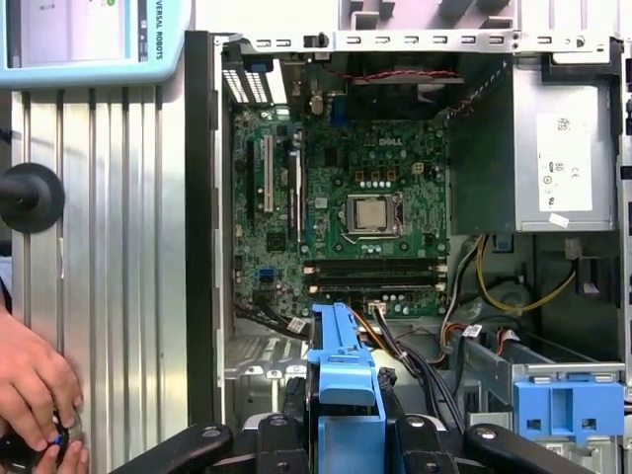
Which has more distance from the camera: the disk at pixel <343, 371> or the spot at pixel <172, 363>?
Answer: That's the spot at pixel <172, 363>.
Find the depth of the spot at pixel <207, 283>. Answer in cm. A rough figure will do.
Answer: 29 cm.
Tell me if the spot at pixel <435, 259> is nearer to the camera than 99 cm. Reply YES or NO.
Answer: YES.
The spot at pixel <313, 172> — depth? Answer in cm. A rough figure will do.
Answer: Somewhere near 45 cm.
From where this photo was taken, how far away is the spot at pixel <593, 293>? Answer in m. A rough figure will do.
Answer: 0.31 m.
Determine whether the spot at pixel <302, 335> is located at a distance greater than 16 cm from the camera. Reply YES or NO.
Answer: YES.
